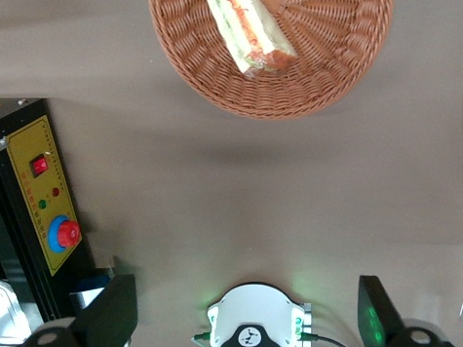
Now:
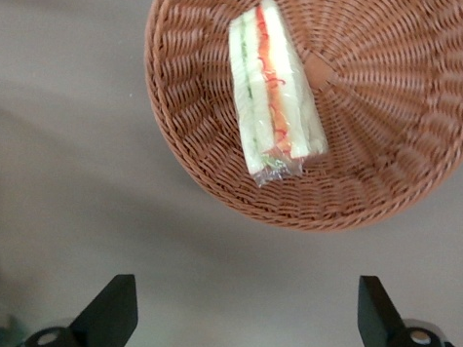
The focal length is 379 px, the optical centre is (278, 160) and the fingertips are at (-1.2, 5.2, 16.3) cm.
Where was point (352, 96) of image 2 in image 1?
[302, 11]
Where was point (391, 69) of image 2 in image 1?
out of view
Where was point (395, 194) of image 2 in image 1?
[351, 70]
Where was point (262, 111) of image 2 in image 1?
[238, 32]
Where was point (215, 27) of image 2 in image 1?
out of view
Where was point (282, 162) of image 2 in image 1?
[261, 59]
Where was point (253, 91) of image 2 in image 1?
[230, 22]
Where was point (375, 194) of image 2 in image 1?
[339, 75]
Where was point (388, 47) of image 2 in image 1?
out of view
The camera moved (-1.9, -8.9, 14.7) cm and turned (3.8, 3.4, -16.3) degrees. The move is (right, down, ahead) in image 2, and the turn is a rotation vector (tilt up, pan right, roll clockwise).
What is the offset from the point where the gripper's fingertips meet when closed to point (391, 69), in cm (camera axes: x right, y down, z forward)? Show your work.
Match in image 1: out of view, so can't triangulate
Estimated depth ≈ 33.9 cm
Right of the camera = (x - centre x) · depth / focal length = (391 - 278) · 33.9 / 379 = 10.1 cm
Down from the camera = (y - centre y) · depth / focal length = (69 - 160) · 33.9 / 379 = -8.1 cm
From the fingertips = (right, down, depth) - fingertips = (10.1, -8.1, 33.9) - (-1.2, 5.2, 16.3) = (11.3, -13.3, 17.6) cm
Between the fingers? no
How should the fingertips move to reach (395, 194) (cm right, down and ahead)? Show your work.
Match in image 1: (351, 70)
Lens distortion: small
Corrected for the turn = (351, 70) rotated by (-3.8, -3.4, 16.3) degrees = (346, 117)
Shift in y = 117 - 194 = -77 px
Pixels from centre = 117 - 160 = -43 px
Depth = (focal length · move down - pixels from centre · move ahead) / shift = (379 · (-8.9) - (-43) · 14.7) / (-77) = (-3373.1 - (-632.1)) / (-77) = -2741 / (-77) = 35.6 cm
Right of the camera = (x - centre x) · depth / focal length = (395 - 278) · 35.6 / 379 = 11.0 cm
Down from the camera = (y - centre y) · depth / focal length = (194 - 160) · 35.6 / 379 = 3.2 cm
From the fingertips = (right, down, depth) - fingertips = (11.0, 3.2, 35.6) - (-1.2, 5.2, 16.3) = (12.2, -2.0, 19.3) cm
Between the fingers? no
